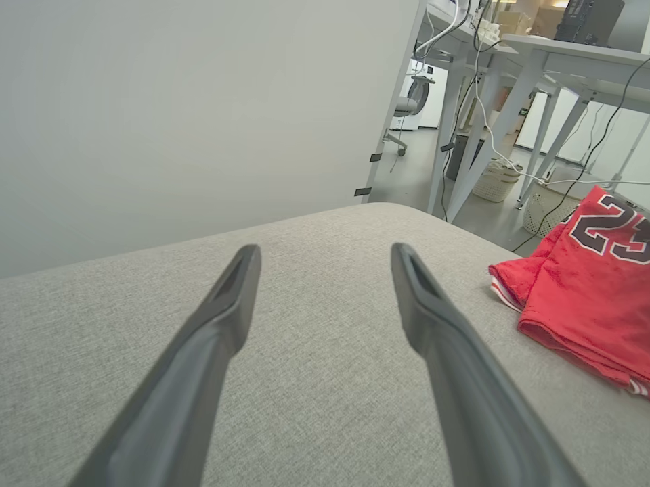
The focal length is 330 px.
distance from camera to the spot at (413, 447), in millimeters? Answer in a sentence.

The camera's distance to the spot at (413, 447) comes out to 198 millimeters.

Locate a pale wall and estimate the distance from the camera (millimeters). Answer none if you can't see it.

(115, 102), 413 millimeters

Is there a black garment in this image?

no

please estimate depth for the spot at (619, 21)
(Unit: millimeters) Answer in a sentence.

The camera sees the spot at (619, 21) at a depth of 1056 millimeters.

